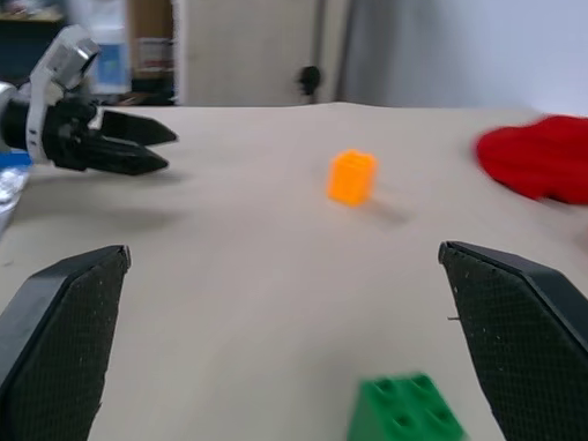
Tell me whether the point at [76, 395] is closer to the camera than the green cube at [406, 432].
yes
Tell me whether the point at [538, 290] is closer to the camera than the point at [381, 207].
yes
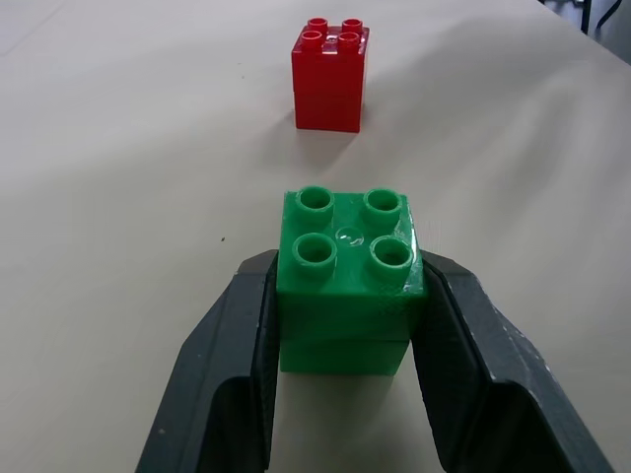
Tell me whether the red cube at [331, 76] is closer to the camera than the green cube at [347, 287].
no
Tell me whether the point at [464, 306] is closer to the camera than the point at [352, 120].
yes
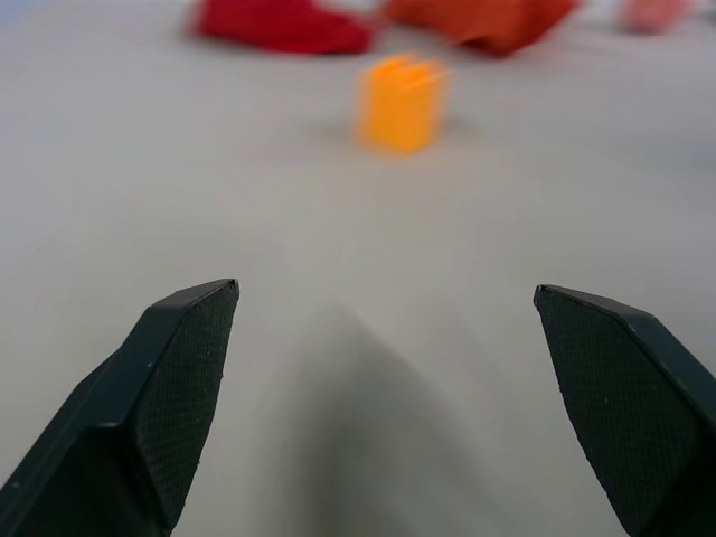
Tell me whether the point at [142, 498] is closer to the camera than the yellow-orange cube at [402, 103].
yes
Tell me whether the point at [116, 457] is closer to the camera than the point at [319, 384].
yes
